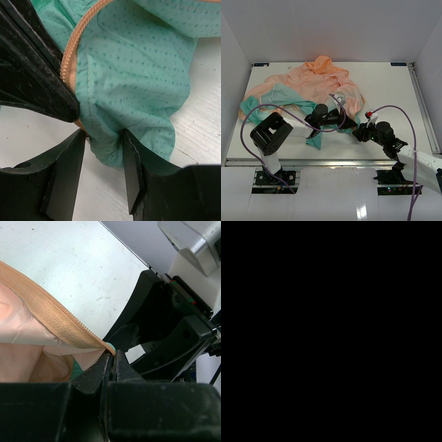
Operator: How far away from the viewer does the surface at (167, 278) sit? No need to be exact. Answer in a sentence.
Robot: The surface at (167, 278) sits about 164 mm away.
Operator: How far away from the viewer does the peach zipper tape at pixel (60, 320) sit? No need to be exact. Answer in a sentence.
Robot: The peach zipper tape at pixel (60, 320) sits about 145 mm away.
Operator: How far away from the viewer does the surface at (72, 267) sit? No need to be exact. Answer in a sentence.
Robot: The surface at (72, 267) sits about 337 mm away.
